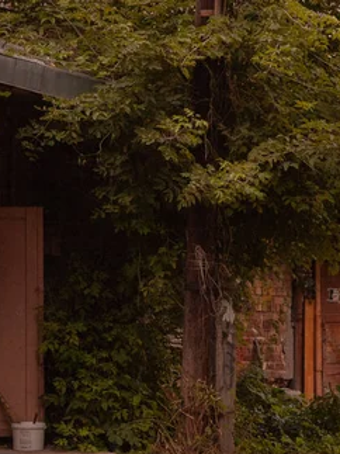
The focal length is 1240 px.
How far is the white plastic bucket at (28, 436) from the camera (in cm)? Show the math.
Endpoints: (12, 436), (44, 436)
True size ≈ 31.0 cm
Size in the image = 44 - 12 = 32 px
Distance from the camera = focal length × true size / size in the image = 1240 × 31.0 / 32 = 1201.2 cm
